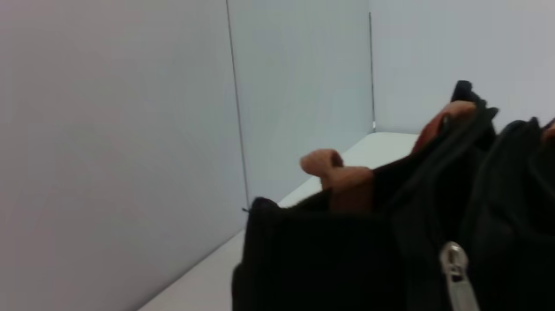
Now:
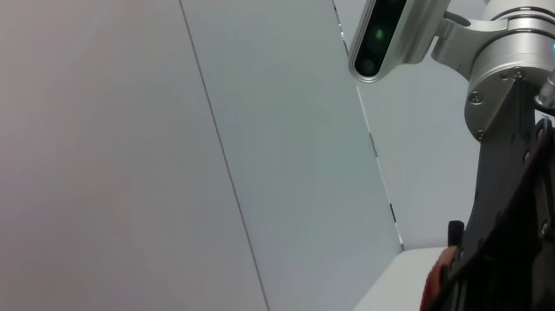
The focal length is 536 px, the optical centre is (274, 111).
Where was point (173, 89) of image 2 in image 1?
out of view
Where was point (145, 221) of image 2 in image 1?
[145, 39]
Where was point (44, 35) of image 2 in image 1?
out of view
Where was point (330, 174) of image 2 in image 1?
[328, 44]
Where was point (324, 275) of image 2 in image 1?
[301, 136]
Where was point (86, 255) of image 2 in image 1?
[84, 55]
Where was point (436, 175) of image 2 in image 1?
[428, 69]
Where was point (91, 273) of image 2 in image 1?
[87, 74]
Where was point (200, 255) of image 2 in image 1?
[192, 86]
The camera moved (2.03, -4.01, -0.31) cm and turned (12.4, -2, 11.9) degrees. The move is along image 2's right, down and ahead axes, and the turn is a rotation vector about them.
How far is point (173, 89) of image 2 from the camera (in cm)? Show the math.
Same point in image 1: out of view, so can't triangulate
Depth ≈ 60.8 cm
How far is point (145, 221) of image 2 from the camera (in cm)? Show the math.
Same point in image 1: (145, 39)
Lens distortion: small
With the camera's turn undone = (145, 39) rotated by (-12.4, 2, -11.9) degrees = (165, 181)
Parallax in y = 181 − 221 = -40 px
Pixels from centre = 181 − 111 = 70 px
Depth = (focal length × move down − pixels from centre × move ahead) ÷ parallax = (536 × (-4.01) − 70 × (-0.31)) ÷ (-40) = (-2149.36 − (-21.7)) ÷ (-40) = -2127.66 ÷ (-40) = 53.2 cm
